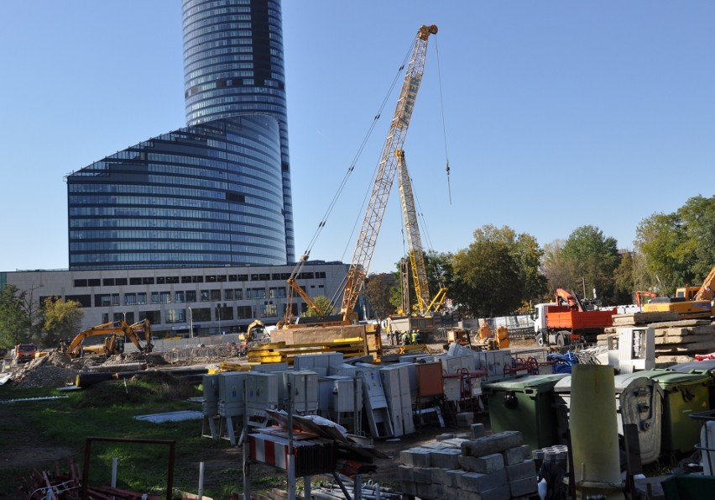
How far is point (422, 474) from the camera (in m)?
7.367
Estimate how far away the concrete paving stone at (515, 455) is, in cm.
714.1
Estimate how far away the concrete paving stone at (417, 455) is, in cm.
757.8
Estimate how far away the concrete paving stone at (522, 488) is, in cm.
707.0
